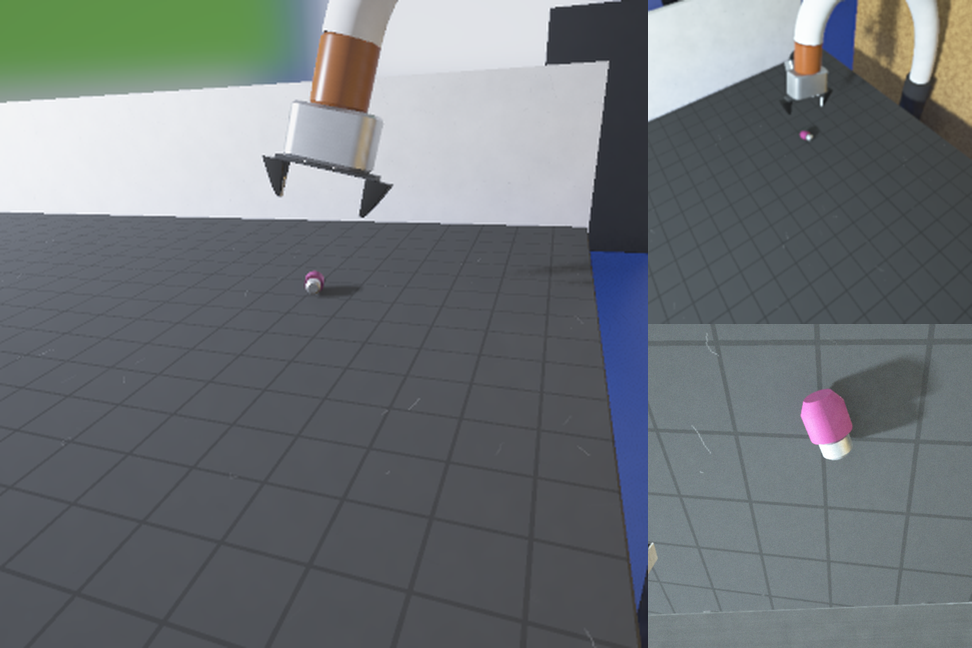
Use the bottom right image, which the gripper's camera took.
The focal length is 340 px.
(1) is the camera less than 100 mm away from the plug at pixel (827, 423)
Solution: No.
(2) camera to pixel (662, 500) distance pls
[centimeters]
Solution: 26.6
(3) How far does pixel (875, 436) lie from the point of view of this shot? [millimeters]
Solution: 198
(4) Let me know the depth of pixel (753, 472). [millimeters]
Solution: 232
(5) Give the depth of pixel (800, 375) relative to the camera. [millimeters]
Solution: 184
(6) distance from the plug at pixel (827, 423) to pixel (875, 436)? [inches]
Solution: 1.5
